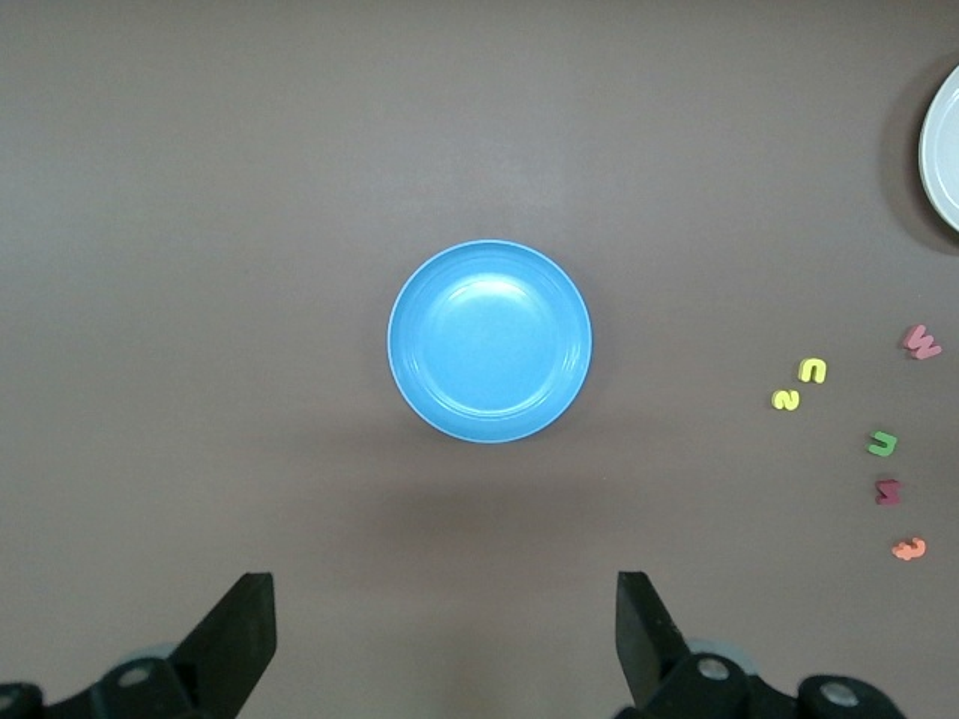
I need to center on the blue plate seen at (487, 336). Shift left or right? right
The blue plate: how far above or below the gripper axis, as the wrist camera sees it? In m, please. up 0.055 m
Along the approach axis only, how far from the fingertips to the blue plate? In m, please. 0.422 m
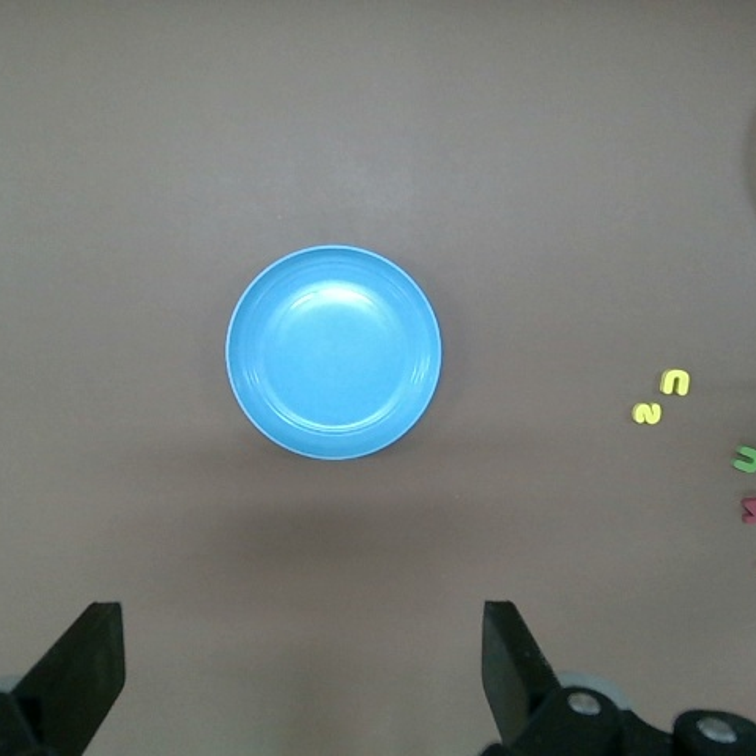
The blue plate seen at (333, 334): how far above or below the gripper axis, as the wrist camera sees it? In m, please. up 0.073 m
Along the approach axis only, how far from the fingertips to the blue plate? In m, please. 0.420 m
